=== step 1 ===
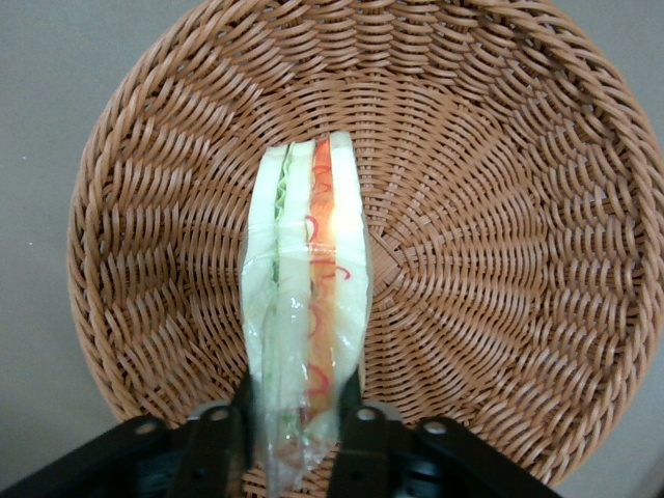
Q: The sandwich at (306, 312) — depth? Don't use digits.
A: fourteen centimetres
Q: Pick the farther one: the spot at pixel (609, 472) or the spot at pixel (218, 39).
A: the spot at pixel (609, 472)
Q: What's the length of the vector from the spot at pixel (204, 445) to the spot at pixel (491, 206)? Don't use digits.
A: nineteen centimetres
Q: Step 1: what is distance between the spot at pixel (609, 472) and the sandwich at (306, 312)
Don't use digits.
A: twenty-seven centimetres
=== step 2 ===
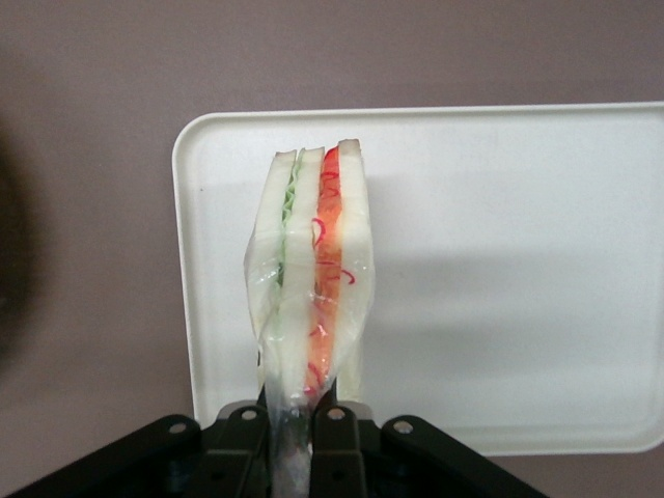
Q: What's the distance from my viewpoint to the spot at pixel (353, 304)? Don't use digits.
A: seventeen centimetres
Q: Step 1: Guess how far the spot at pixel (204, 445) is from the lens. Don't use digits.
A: ten centimetres
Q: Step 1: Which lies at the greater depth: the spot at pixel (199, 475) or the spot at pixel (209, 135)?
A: the spot at pixel (209, 135)
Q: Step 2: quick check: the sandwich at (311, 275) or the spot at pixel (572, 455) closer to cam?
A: the sandwich at (311, 275)
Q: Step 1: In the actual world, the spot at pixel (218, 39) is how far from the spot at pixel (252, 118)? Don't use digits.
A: five centimetres
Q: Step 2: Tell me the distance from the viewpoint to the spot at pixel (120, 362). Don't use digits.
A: thirty-two centimetres
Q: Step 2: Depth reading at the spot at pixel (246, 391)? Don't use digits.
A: thirty-two centimetres
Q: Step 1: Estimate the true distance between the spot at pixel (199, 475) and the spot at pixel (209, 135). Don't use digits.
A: eighteen centimetres
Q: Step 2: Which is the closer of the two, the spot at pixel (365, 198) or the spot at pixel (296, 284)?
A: the spot at pixel (296, 284)
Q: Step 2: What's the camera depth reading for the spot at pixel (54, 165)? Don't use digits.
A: thirty centimetres
